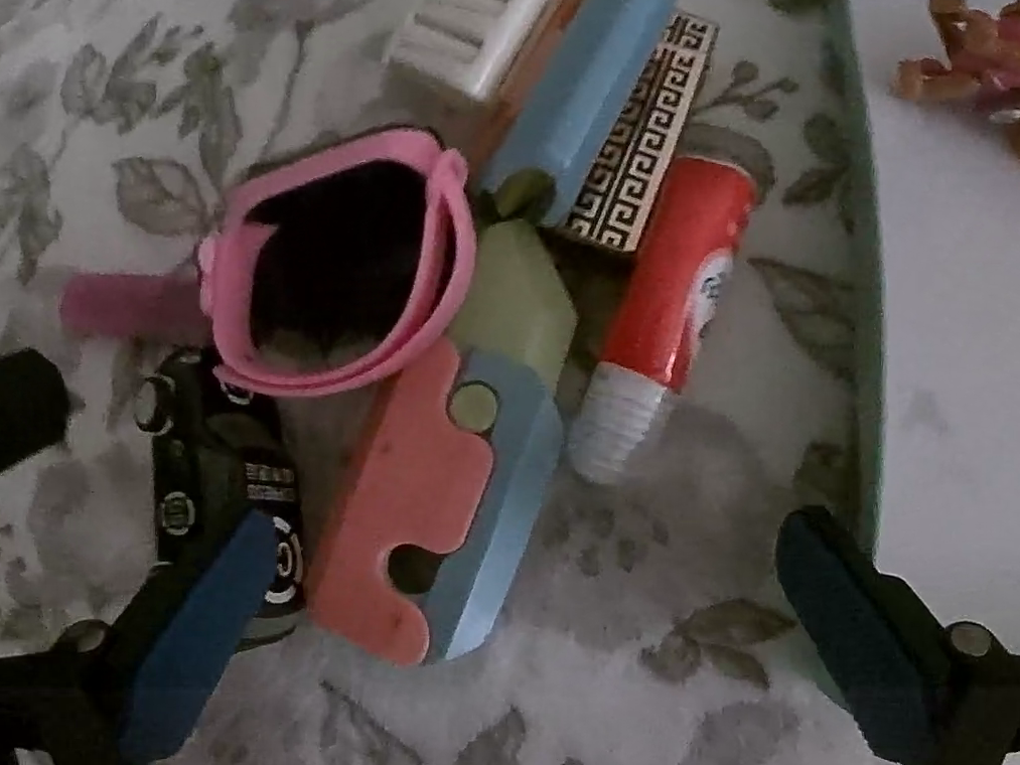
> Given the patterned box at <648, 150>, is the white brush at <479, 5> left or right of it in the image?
left
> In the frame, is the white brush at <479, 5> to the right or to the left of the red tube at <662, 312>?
left
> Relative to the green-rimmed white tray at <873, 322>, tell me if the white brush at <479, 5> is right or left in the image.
left
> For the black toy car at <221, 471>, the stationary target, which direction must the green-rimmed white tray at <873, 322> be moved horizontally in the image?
left
